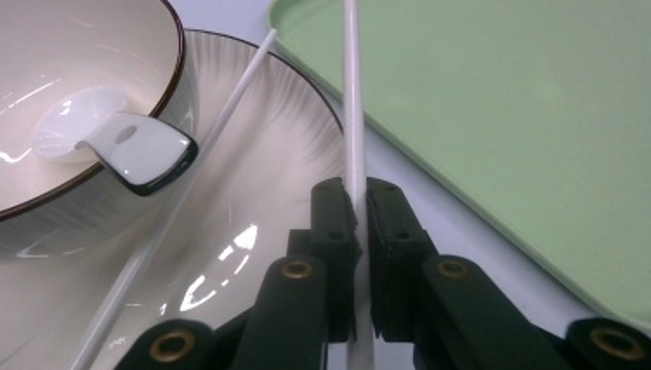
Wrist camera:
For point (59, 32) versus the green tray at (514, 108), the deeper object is the green tray at (514, 108).
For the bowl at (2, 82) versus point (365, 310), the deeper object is the bowl at (2, 82).
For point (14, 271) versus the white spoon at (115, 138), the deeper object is point (14, 271).
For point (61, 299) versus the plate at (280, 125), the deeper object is the plate at (280, 125).
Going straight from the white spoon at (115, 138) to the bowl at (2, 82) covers 11 centimeters.
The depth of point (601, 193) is 19 centimeters.
